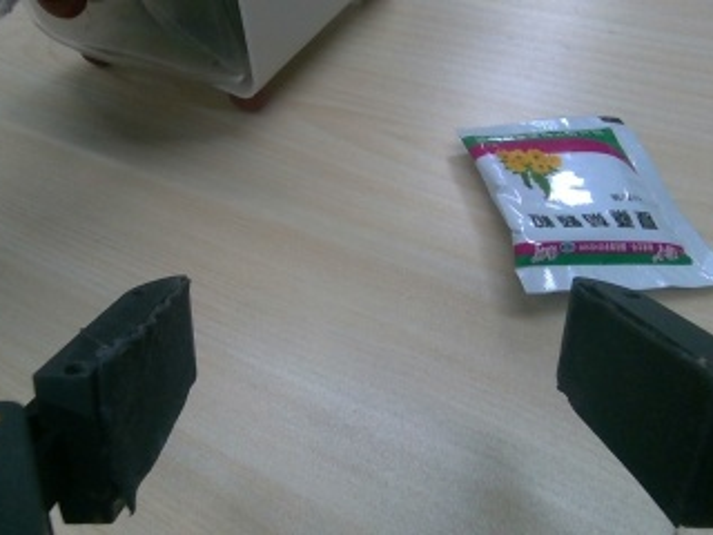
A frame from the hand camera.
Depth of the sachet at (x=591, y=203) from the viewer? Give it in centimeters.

around 15.9 centimeters

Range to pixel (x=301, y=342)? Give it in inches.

around 5.6 inches

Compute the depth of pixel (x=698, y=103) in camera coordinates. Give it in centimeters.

around 20.7 centimeters

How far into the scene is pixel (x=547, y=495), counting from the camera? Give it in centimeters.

around 11.9 centimeters

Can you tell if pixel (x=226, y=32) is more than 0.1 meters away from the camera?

yes

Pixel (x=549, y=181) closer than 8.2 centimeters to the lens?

no

